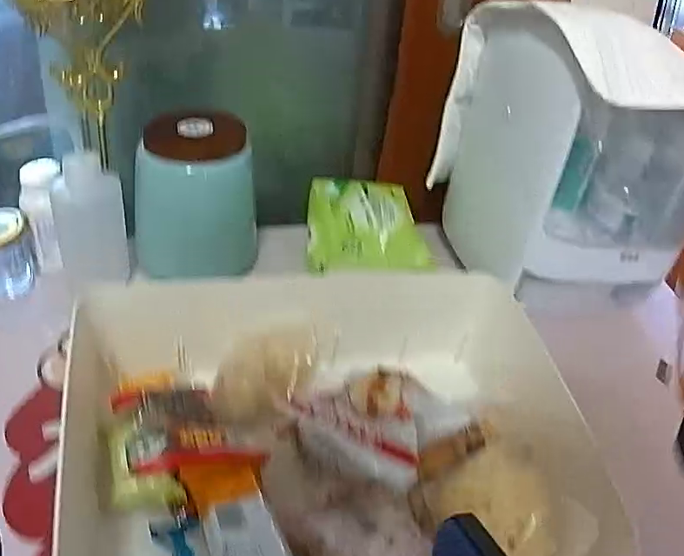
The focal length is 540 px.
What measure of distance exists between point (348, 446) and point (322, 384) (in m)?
0.134

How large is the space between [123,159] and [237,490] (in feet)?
1.188

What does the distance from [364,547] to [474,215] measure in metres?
0.344

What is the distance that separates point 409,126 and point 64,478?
0.479 metres

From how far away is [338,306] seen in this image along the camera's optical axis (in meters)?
0.388

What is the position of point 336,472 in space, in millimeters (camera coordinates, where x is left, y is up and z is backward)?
(0, -117, -310)

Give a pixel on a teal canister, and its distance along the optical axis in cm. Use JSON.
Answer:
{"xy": [197, 197], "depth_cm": 41.5}

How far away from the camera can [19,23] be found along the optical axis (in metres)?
0.377

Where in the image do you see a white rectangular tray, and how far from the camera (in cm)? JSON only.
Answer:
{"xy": [64, 519], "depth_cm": 20.6}

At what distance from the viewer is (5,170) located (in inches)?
17.48

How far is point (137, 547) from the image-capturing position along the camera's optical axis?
0.274 metres

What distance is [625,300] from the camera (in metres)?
0.562

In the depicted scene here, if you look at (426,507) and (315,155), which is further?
(315,155)

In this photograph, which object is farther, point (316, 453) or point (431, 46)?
point (431, 46)

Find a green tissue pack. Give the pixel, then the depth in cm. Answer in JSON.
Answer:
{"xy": [362, 228], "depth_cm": 45.9}

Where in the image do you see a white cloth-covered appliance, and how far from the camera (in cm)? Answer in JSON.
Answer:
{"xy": [588, 154], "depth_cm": 42.7}

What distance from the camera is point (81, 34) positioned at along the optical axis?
407 millimetres

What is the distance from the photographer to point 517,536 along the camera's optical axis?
0.250 meters

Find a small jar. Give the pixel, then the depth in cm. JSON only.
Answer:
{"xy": [6, 254], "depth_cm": 40.0}

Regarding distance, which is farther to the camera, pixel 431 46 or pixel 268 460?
pixel 431 46

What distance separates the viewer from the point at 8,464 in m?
0.296

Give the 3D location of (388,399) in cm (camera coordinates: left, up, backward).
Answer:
(-2.6, -6.4, -28.2)

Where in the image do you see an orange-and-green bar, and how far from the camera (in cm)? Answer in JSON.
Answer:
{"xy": [162, 450], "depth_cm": 27.8}
